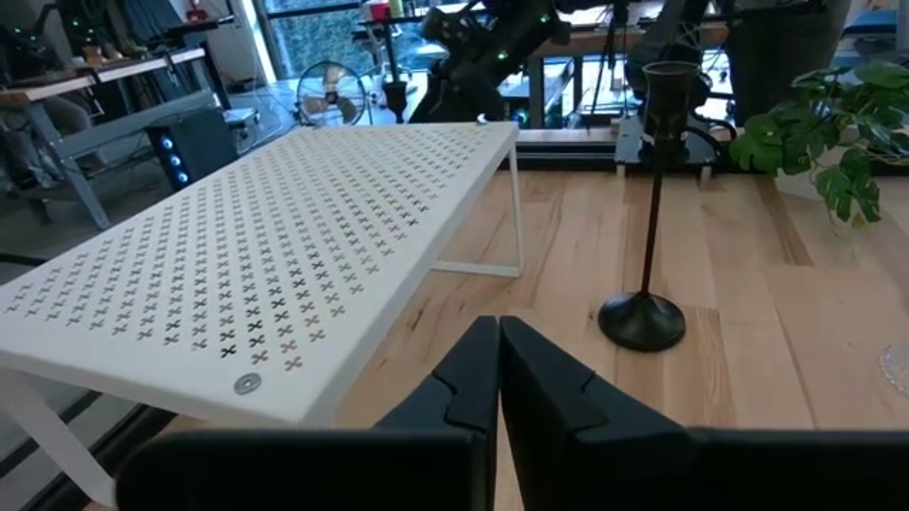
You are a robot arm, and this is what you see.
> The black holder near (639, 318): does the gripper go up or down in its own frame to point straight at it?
down
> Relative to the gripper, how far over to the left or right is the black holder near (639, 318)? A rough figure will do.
right 14cm
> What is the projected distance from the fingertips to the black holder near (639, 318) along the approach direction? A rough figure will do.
25cm
